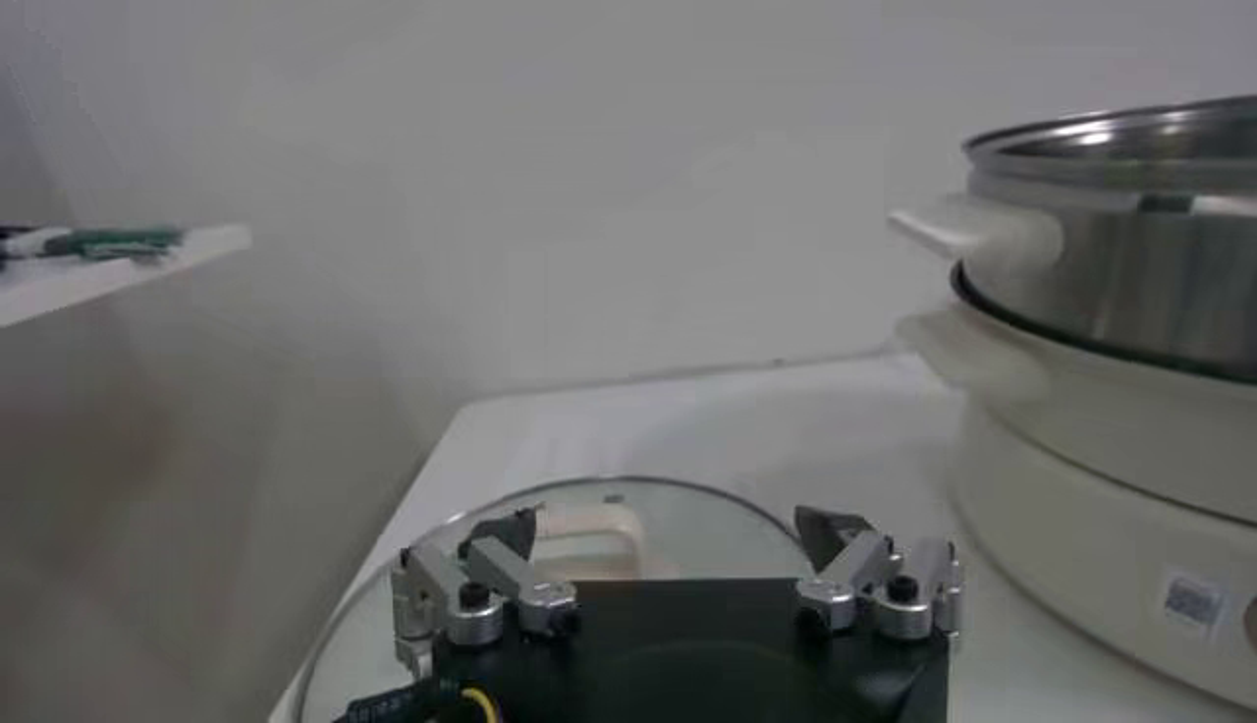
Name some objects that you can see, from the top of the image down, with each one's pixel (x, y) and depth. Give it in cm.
1. stainless steel steamer pot: [1132, 234]; 23.1 cm
2. green cable bundle: [16, 242]; 44.7 cm
3. white electric cooker: [1100, 327]; 25.1 cm
4. white electric cooker: [871, 437]; 50.1 cm
5. glass pot lid: [609, 527]; 31.8 cm

